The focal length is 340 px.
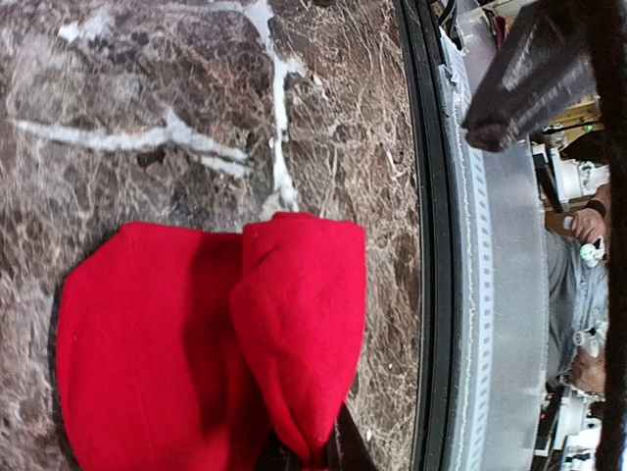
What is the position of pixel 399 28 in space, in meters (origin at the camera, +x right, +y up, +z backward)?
(0.067, 0.149, -0.204)

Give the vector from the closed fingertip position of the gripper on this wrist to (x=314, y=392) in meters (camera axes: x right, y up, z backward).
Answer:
(0.000, 0.017, 0.021)

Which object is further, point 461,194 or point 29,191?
point 461,194

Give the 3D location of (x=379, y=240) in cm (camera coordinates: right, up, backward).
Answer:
(3.3, -0.2, -14.9)

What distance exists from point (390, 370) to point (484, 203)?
181mm

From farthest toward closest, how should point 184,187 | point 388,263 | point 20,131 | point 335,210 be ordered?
point 388,263
point 335,210
point 184,187
point 20,131

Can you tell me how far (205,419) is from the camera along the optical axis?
76mm

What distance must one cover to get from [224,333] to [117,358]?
0.095 ft

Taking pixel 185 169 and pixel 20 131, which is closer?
pixel 20 131

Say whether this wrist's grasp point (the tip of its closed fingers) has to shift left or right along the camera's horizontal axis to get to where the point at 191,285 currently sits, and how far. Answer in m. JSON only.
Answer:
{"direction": "left", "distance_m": 0.031}

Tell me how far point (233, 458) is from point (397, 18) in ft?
0.893

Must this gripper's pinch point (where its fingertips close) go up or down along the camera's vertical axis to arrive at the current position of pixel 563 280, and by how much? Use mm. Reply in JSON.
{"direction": "down", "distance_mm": 58}

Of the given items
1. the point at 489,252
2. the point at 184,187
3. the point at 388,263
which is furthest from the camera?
the point at 489,252

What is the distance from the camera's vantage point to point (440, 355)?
7.12 inches

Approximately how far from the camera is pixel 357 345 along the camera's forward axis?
8.3 cm

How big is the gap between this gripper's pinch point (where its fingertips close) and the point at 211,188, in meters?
0.072

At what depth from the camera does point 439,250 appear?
7.45 inches

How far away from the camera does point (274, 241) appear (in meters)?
0.076

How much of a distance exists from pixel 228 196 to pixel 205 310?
1.40 inches

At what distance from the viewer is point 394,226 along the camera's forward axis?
15.9 cm

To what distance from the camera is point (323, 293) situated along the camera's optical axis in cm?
7.8

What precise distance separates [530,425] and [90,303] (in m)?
0.592

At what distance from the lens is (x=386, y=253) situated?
0.498 feet

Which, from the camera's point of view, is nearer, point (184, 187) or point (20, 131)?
point (20, 131)

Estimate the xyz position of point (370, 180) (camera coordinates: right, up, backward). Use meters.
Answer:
(0.030, 0.026, -0.150)

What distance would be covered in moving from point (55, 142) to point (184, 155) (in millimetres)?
37

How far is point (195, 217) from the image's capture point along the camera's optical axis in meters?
0.091
